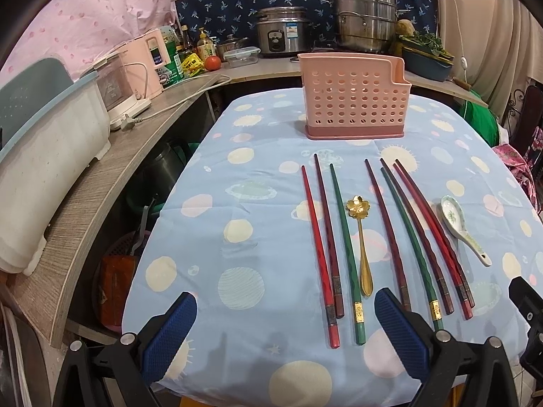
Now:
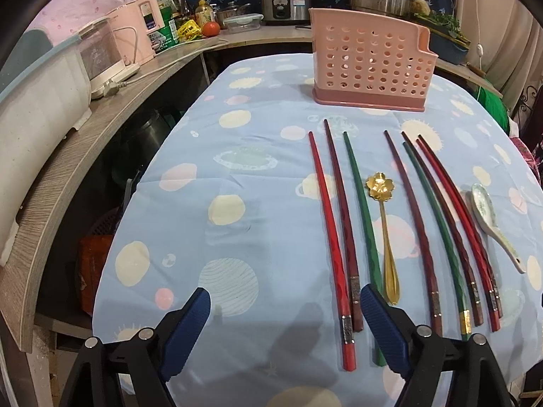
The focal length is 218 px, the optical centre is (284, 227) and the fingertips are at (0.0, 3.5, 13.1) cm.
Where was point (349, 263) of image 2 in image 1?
[332, 266]
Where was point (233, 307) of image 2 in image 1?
[244, 303]
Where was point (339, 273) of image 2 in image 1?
[324, 274]
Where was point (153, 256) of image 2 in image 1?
[179, 268]
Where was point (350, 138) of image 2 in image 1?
[335, 169]
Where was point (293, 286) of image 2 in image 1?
[289, 286]
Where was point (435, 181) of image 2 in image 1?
[408, 199]
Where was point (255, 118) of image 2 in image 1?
[257, 155]
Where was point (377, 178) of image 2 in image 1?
[355, 201]
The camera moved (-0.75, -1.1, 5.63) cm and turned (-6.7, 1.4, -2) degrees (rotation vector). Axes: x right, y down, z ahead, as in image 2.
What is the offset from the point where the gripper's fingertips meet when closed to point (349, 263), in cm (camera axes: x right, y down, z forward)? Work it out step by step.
Match in image 1: (332, 266)
Lens distortion: small
Without the rotation = (332, 266) rotated by (6.7, -1.4, 2) degrees = (325, 242)
Parallax in x = 325 - 349 = -24 px
Pixels from centre = 325 - 284 = 41 px
Depth = (focal length * move right - pixels from centre * move ahead) / parallax = (218 * (-0.75) - 41 * 5.63) / (-24) = (-163.5 - 230.83) / (-24) = -394.33 / (-24) = 16.4 cm
Right of the camera: about 5.1 cm
Down from the camera: about 2.8 cm
Offset = (right, down, depth) - fingertips = (5.1, 2.8, 16.4) - (0.0, 3.5, 13.1) = (5.1, -0.7, 3.3) cm
Between the fingers? no
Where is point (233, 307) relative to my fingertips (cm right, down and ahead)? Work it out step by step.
Match in image 1: (244, 303)
Lens distortion: small
Without the rotation = (244, 303) rotated by (6.7, -1.4, 2) degrees = (238, 274)
Parallax in y = 274 - 307 = -33 px
Pixels from centre = 274 - 227 = 47 px
Depth = (focal length * move down - pixels from centre * move ahead) / parallax = (218 * (-1.1) - 47 * 5.63) / (-33) = (-239.8 - 264.61) / (-33) = -504.41 / (-33) = 15.3 cm
Right of the camera: about -3.8 cm
Down from the camera: about 6.0 cm
Offset = (right, down, depth) - fingertips = (-3.8, 6.0, 15.3) - (0.0, 3.5, 13.1) = (-3.8, 2.5, 2.2) cm
Between the fingers? no
